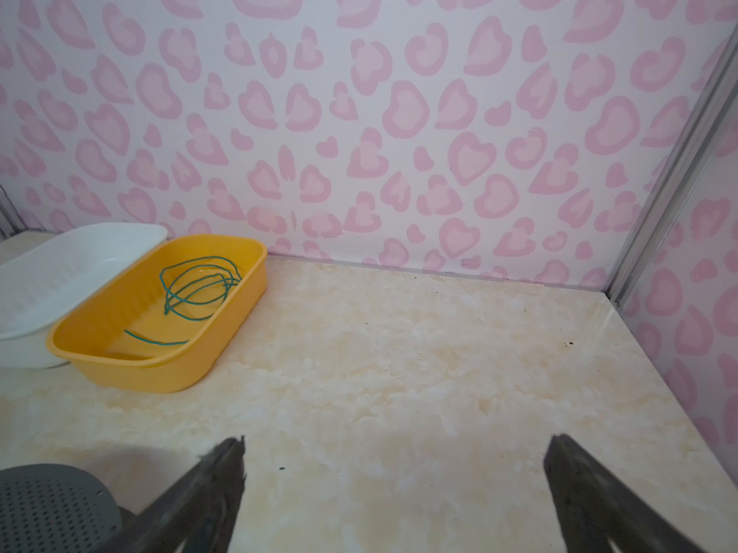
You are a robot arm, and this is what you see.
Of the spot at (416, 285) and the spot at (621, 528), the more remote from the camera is the spot at (416, 285).
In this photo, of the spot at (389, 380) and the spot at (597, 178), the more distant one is the spot at (597, 178).
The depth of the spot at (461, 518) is 27 centimetres.
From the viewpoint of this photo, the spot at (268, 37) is 45 centimetres away.
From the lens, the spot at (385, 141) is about 49 centimetres away.
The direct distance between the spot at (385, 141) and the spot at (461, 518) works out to 46 centimetres.
